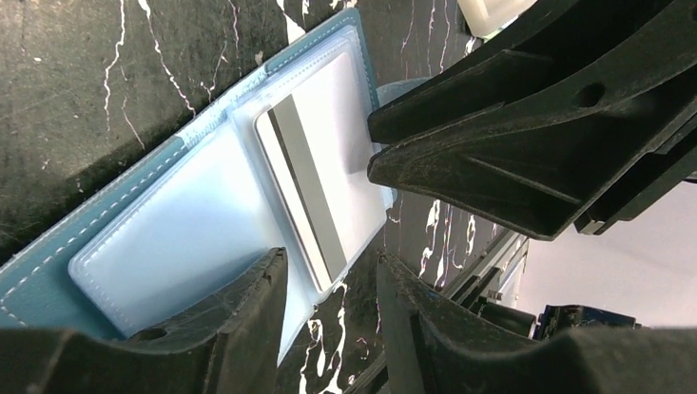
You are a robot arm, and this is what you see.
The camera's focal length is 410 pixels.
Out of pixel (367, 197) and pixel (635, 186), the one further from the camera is pixel (367, 197).
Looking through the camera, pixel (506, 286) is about 606 millimeters away.
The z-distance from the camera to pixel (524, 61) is 163 millimeters.
